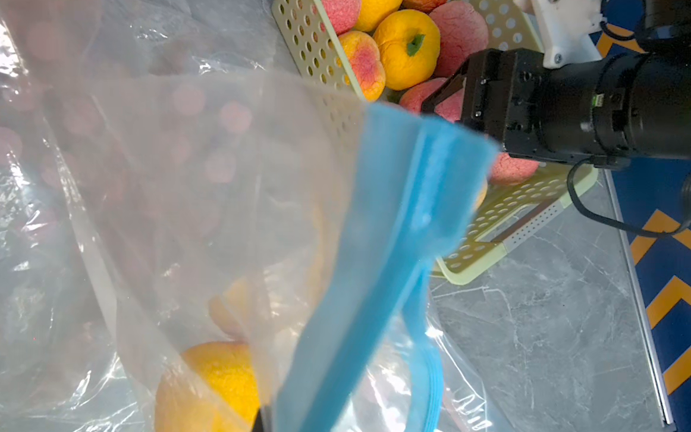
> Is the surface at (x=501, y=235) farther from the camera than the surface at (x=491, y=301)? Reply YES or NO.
NO
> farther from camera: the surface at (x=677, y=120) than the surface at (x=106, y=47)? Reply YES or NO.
NO
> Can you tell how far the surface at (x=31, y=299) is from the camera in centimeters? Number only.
25.9
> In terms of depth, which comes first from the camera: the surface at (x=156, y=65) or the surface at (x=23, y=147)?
surface at (x=23, y=147)
